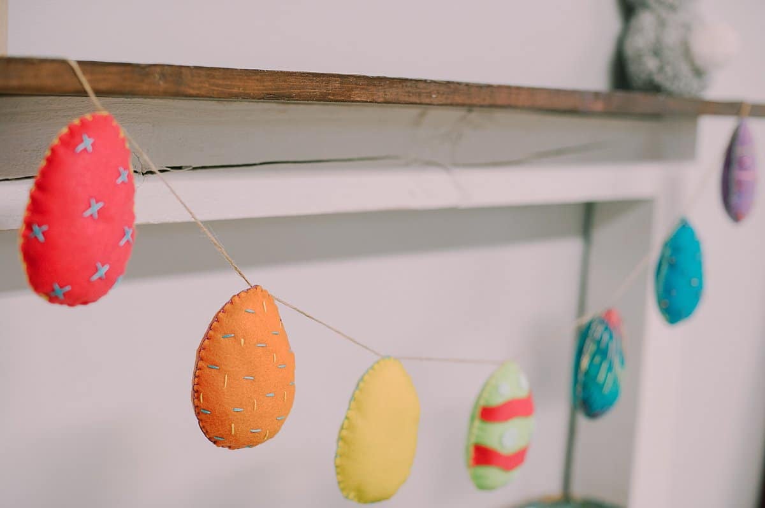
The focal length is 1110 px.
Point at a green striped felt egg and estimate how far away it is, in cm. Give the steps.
Location: (500, 427)
Endpoints: (487, 489), (513, 363)
Size in the image = sqrt((513 - 487)^2 + (489 - 363)^2) = 129 px
True size: about 10.0 cm
Depth = focal length * true size / size in the image = 1110 * 10.0 / 129 = 86.0 cm
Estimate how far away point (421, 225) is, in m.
0.944
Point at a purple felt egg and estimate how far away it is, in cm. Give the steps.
Location: (739, 173)
Endpoints: (737, 221), (742, 118)
Size in the image = sqrt((742 - 737)^2 + (221 - 118)^2) = 103 px
True size: about 9.1 cm
Depth = focal length * true size / size in the image = 1110 * 9.1 / 103 = 98.1 cm
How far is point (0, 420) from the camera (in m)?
0.756
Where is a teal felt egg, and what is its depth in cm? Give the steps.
Location: (598, 364)
Endpoints: (591, 417), (607, 310)
Size in the image = sqrt((607 - 591)^2 + (417 - 310)^2) = 108 px
True size: about 9.2 cm
Depth = focal length * true size / size in the image = 1110 * 9.2 / 108 = 94.6 cm
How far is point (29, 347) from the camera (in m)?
0.760
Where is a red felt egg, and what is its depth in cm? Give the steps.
Location: (81, 214)
Endpoints: (64, 304), (98, 113)
Size in the image = sqrt((98 - 64)^2 + (304 - 113)^2) = 194 px
True size: about 11.0 cm
Depth = focal length * true size / size in the image = 1110 * 11.0 / 194 = 62.9 cm
